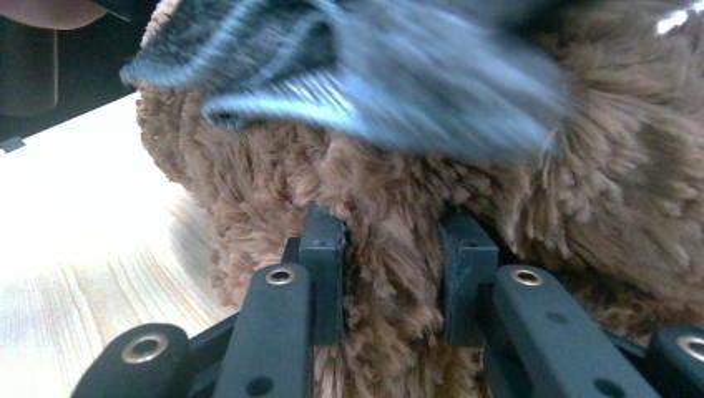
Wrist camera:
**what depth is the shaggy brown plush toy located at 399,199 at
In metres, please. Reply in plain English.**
Looking through the camera, the shaggy brown plush toy located at 399,199 is about 0.083 m away.

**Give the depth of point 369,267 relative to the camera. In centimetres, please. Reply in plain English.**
In this image, the depth of point 369,267 is roughly 8.3 cm.

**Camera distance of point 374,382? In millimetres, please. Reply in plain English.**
Seen from the camera, point 374,382 lies at a depth of 82 mm.

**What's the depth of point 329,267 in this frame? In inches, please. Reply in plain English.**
Relative to the camera, point 329,267 sits at a depth of 3.0 in.

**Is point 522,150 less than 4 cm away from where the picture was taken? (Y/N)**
N

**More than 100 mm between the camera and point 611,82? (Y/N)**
N

